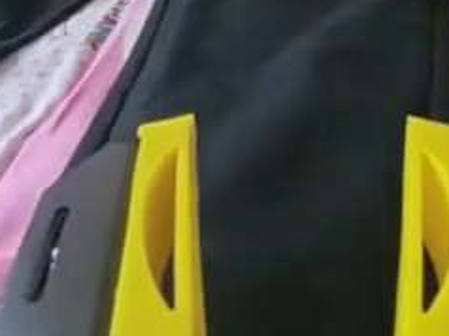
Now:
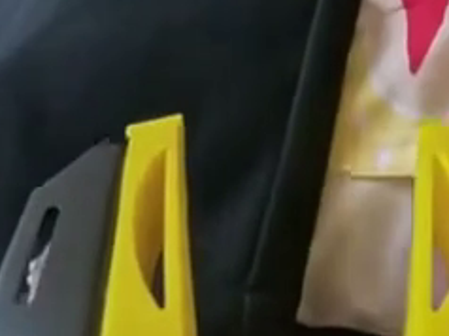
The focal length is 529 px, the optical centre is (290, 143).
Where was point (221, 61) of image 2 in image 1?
[338, 285]
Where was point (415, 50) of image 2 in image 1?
out of view
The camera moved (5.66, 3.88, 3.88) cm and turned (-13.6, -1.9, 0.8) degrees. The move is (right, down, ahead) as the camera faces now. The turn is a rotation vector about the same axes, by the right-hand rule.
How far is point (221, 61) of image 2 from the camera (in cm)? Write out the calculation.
In image 1: (338, 285)
Lens distortion: small
Without the rotation = (338, 285) rotated by (13.6, 1.9, -0.8) degrees = (355, 156)
Shift in x = 355 - 221 = 134 px
Pixels from centre = 355 - 290 = 65 px
Depth = (focal length * move right - pixels from centre * move ahead) / shift = (529 * 5.66 - 65 * 3.88) / 134 = (2994.14 - 252.2) / 134 = 2741.94 / 134 = 20.5 cm
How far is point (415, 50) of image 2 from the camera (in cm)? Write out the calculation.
In image 1: out of view, so can't triangulate
Estimated depth: about 18.3 cm
